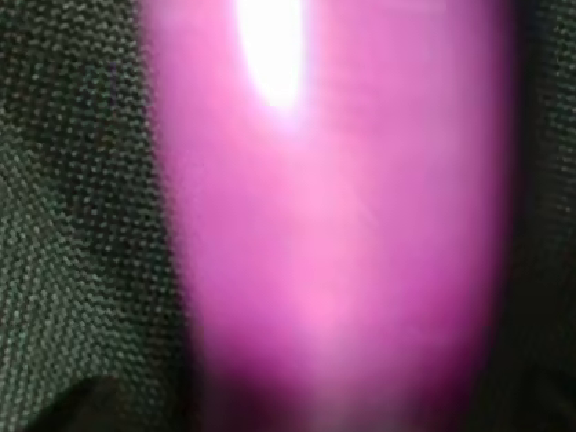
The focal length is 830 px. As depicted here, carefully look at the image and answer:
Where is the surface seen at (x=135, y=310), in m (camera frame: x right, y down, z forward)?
(-0.026, 0.016, 0.141)

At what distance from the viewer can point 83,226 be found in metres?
0.138

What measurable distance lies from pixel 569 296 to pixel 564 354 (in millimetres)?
11

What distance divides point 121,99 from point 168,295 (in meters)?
0.033

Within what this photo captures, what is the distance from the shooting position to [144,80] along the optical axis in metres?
0.134

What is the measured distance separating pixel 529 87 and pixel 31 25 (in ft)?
0.267

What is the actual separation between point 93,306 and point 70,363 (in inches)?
0.43

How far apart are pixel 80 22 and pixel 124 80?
1.1 centimetres

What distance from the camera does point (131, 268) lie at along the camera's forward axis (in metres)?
0.140

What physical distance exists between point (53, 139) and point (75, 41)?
0.016 m

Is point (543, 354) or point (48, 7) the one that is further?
point (543, 354)

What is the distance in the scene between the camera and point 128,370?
14.3 centimetres

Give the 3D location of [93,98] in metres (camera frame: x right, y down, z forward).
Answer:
(-0.031, -0.019, 0.134)

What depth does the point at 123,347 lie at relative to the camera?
0.142 metres

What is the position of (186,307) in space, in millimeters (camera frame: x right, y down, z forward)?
(-17, 16, 142)

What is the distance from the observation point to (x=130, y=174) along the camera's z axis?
0.449ft

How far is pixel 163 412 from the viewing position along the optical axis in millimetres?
145

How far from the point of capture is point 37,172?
0.136 meters

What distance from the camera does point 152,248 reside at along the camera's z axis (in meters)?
0.140
